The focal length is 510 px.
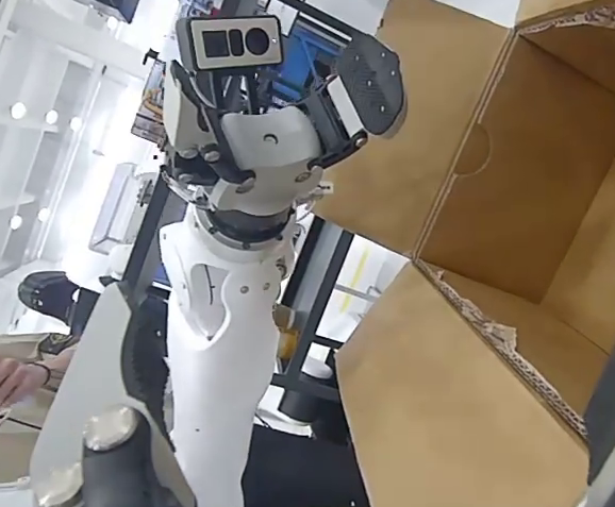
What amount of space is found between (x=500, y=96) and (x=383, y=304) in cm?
21.7

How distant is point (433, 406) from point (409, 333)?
0.086 metres

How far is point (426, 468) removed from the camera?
29.0 cm

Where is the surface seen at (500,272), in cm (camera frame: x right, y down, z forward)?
(18.2, 2.8, 48.3)

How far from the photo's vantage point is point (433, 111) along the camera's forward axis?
460 mm

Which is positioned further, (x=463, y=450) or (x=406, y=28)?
(x=406, y=28)

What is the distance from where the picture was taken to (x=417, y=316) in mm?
396

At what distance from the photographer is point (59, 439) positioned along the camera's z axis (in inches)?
3.66

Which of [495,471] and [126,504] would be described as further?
[495,471]

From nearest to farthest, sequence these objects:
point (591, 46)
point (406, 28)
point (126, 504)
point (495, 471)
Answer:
point (126, 504), point (495, 471), point (591, 46), point (406, 28)

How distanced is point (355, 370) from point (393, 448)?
0.114 meters

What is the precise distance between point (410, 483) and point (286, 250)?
0.199 metres

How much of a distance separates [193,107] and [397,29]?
10.72 inches

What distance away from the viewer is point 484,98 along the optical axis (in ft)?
1.439

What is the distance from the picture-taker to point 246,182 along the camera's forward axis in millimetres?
316

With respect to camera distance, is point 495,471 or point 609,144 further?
point 609,144

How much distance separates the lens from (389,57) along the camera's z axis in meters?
0.289

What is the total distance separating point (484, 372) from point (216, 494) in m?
0.300

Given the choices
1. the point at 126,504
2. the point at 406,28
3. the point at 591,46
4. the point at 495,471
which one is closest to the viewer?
the point at 126,504

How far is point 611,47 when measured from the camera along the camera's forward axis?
351mm

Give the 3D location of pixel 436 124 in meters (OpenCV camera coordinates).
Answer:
(0.112, -0.110, 0.459)

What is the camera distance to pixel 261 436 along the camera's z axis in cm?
113.0

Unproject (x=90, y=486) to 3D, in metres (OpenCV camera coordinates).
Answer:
(-0.031, 0.034, 0.081)
